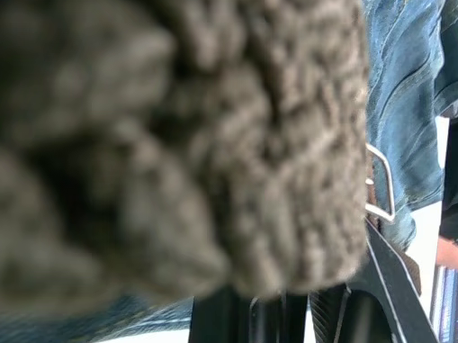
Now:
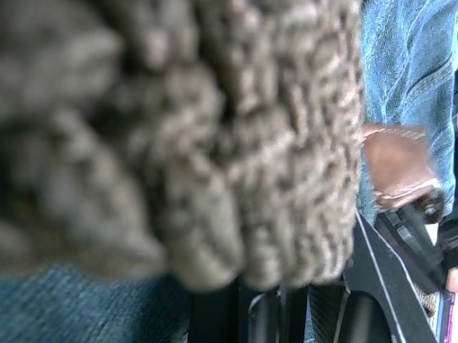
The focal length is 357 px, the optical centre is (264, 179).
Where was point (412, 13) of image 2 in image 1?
[386, 26]
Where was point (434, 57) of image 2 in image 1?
[414, 59]
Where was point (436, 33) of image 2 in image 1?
[415, 38]
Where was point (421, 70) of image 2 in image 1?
[403, 72]
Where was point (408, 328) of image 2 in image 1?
on the gripper
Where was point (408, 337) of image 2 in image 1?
on the gripper
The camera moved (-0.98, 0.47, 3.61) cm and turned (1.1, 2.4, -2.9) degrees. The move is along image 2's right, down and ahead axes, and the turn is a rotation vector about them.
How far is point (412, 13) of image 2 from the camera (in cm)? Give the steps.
Same point in image 1: (386, 26)
Lens distortion: small
Without the rotation = (386, 26) rotated by (-1.1, -2.4, 2.9) degrees = (376, 42)
Disparity in x = 376 − 412 = -36 px
Pixels from centre = 376 − 264 = 112 px
Depth = (focal length × move right − pixels from centre × move ahead) ÷ disparity = (357 × (-0.98) − 112 × 3.61) ÷ (-36) = (-349.86 − 404.32) ÷ (-36) = -754.18 ÷ (-36) = 20.9 cm
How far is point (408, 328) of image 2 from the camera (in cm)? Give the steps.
Same point in image 1: it moves with the camera, so can't triangulate
Estimated depth ≈ 5.7 cm
